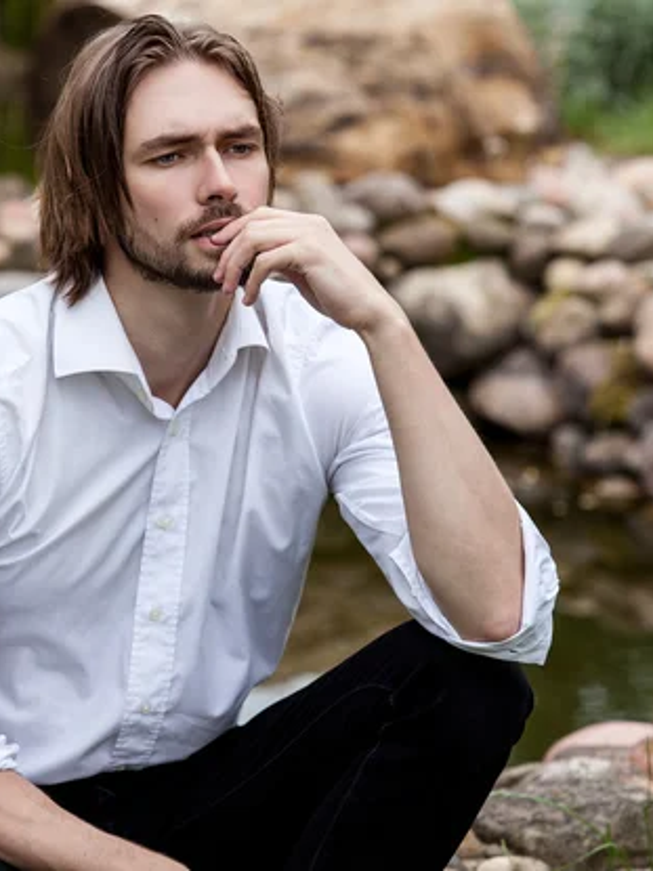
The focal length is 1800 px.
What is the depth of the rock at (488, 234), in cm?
598.8
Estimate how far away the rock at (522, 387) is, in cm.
562.9
